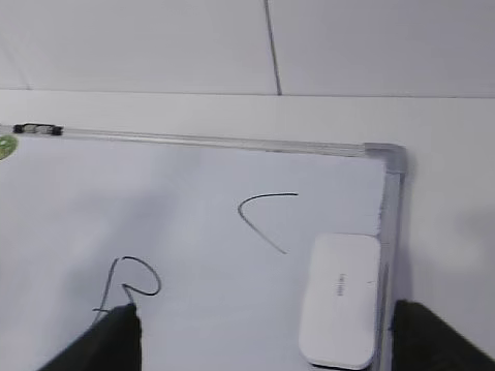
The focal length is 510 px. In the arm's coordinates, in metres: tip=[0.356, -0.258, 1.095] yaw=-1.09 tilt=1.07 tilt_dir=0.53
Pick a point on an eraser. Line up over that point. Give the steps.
Eraser: at (341, 299)
Spot straight below the gripper: below the image
Gap right in the image ≈ 0.048 m
Gap up in the image ≈ 0.158 m
Image right, in the arm's axes = (cos(yaw), sin(yaw)) = (cos(-1.09), sin(-1.09)) = (0.462, -0.887)
Image up, in the arm's axes = (-sin(yaw), cos(yaw)) = (0.887, 0.462)
Move = gap right × image right + gap up × image up = 0.048 × (0.462, -0.887) + 0.158 × (0.887, 0.462) = (0.162, 0.030) m
New position = tip + move = (0.356, -0.258) + (0.162, 0.030) = (0.518, -0.228) m
Length of the move = √(0.162² + 0.030²) = 0.165 m
Lined up before the move (within 0.02 m)? 0.165 ≥ 0.02, so no
